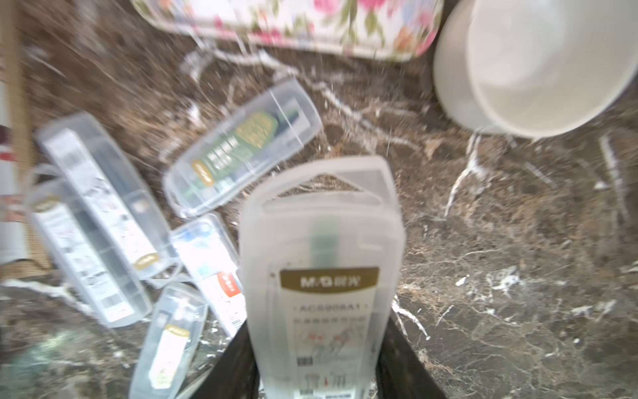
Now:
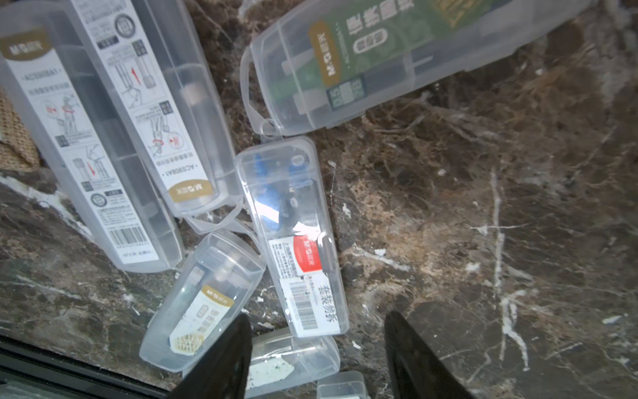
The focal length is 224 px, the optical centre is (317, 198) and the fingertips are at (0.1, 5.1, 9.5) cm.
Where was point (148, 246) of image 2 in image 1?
[126, 305]
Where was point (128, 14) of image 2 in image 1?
[99, 177]
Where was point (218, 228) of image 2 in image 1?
[170, 282]
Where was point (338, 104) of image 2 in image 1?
[222, 191]
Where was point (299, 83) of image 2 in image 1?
[196, 187]
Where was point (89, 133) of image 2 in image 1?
[82, 241]
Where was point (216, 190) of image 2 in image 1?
[161, 256]
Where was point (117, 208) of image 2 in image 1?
[103, 284]
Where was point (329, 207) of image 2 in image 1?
[239, 249]
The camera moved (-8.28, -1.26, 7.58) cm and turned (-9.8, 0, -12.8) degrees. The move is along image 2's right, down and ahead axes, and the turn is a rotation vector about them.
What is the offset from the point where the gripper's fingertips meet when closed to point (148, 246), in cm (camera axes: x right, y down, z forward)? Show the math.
Same point in image 1: (126, 305)
Lens distortion: small
Without the rotation = (126, 305) rotated by (9.8, 0, 12.8) degrees = (121, 220)
Parallax in x = 121 - 148 = -27 px
Pixels from centre = 121 - 317 = -196 px
Depth = (focal length × move right - pixels from centre × move ahead) / parallax = (224 × (-8.28) - (-196) × 7.58) / (-27) = (-1854.72 - (-1485.68)) / (-27) = -369.04 / (-27) = 13.7 cm
Right of the camera ≈ -10.4 cm
Down from the camera ≈ 2.8 cm
From the fingertips = (right, down, depth) - fingertips = (-10.4, 2.8, 13.7) - (0.1, 5.1, 9.5) = (-10.5, -2.3, 4.2) cm
Between the fingers? no
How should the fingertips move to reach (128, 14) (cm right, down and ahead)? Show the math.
Same point in image 1: (99, 177)
Lens distortion: small, but non-square pixels can throw off triangulation
Depth ≈ 8.9 cm
Right of the camera ≈ -7.6 cm
Down from the camera ≈ -6.8 cm
From the fingertips = (right, down, depth) - fingertips = (-7.6, -6.8, 8.9) - (0.1, 5.1, 9.5) = (-7.7, -11.9, -0.6) cm
Between the fingers? no
